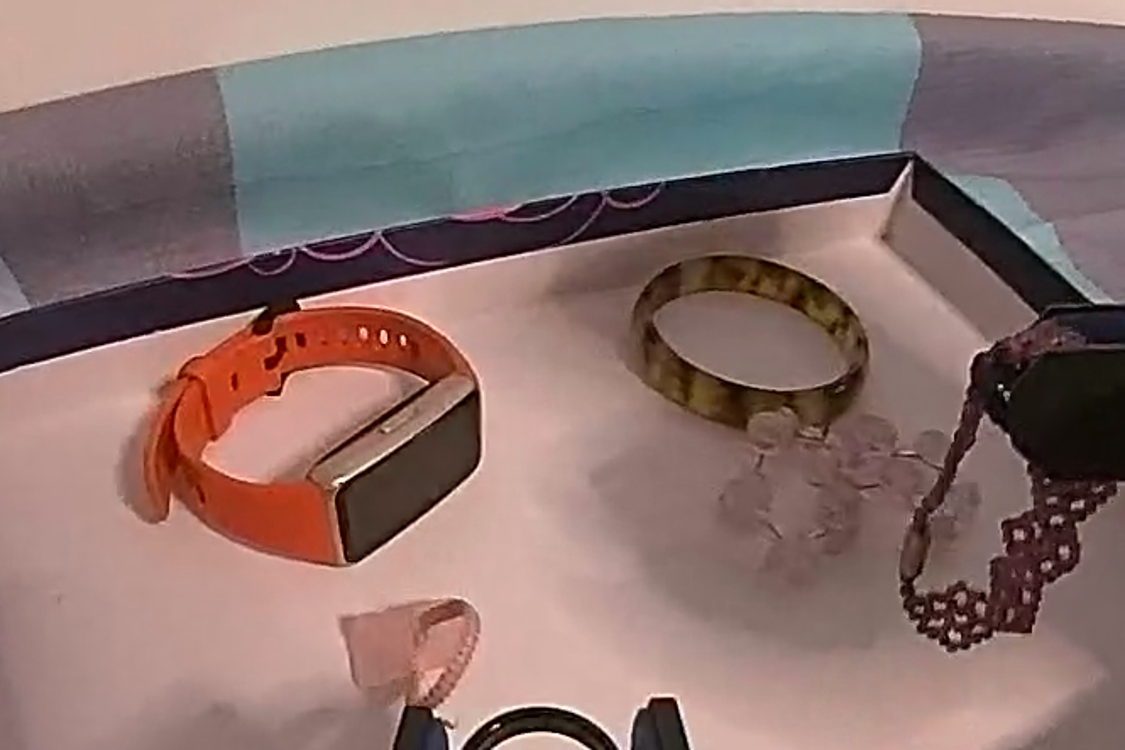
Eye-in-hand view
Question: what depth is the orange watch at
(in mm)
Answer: 201 millimetres

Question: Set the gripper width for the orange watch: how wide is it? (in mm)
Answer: 68 millimetres

